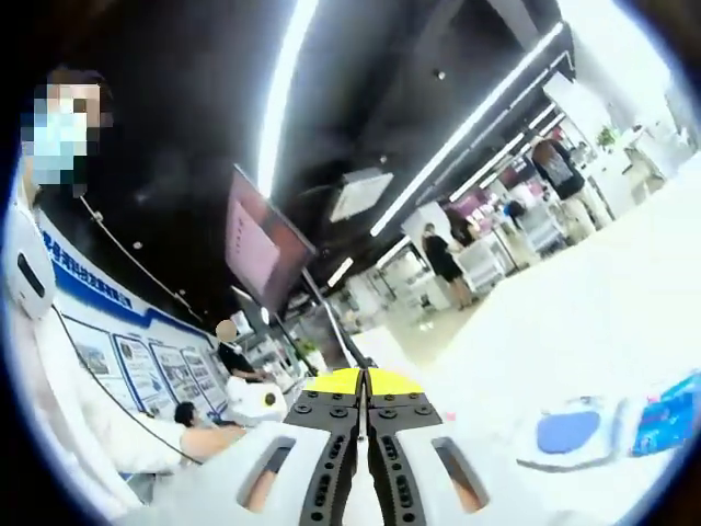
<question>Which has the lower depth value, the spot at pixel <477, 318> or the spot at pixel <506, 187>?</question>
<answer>spot at pixel <477, 318></answer>
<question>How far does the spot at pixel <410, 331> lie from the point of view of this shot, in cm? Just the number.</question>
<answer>455</answer>
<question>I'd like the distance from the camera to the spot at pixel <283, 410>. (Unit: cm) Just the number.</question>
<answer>28</answer>
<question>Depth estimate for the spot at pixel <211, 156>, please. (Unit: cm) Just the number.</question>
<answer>173</answer>
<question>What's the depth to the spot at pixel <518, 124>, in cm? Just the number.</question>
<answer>399</answer>
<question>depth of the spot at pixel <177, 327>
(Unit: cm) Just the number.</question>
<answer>305</answer>
